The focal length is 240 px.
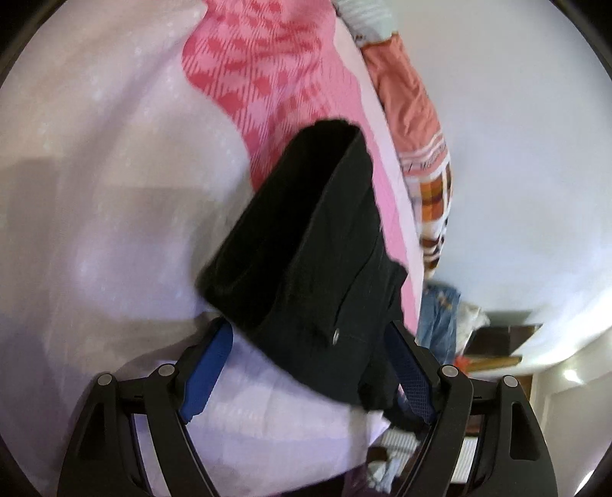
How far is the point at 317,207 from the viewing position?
0.112m

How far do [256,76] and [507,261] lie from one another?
1255 millimetres

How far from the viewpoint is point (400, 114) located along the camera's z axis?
432 mm

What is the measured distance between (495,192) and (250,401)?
0.912 meters

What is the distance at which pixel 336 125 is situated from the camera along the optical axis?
14.9 centimetres

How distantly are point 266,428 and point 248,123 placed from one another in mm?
186

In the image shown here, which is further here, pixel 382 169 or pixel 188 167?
pixel 382 169

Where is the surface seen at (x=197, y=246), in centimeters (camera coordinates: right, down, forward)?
(-5.0, -0.1, 10.1)

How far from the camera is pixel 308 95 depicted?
0.616ft

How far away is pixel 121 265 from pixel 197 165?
56 millimetres

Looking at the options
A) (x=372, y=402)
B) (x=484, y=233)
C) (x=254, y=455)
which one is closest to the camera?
(x=254, y=455)

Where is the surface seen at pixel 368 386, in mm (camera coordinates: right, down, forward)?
(85, 186, 272)

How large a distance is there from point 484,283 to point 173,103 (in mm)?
1448

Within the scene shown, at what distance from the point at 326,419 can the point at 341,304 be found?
0.132m

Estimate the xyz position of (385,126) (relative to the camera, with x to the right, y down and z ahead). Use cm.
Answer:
(16.9, -26.1, 43.5)

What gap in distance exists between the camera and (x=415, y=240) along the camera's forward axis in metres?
0.686

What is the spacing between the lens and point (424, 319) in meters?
1.015

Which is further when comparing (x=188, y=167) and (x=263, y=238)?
(x=263, y=238)

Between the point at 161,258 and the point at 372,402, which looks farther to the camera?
the point at 372,402

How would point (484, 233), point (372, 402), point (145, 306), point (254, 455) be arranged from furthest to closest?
point (484, 233), point (372, 402), point (254, 455), point (145, 306)

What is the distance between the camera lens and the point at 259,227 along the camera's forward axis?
0.412 feet

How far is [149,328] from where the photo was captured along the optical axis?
0.079 m

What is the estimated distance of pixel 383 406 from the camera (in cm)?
27.9
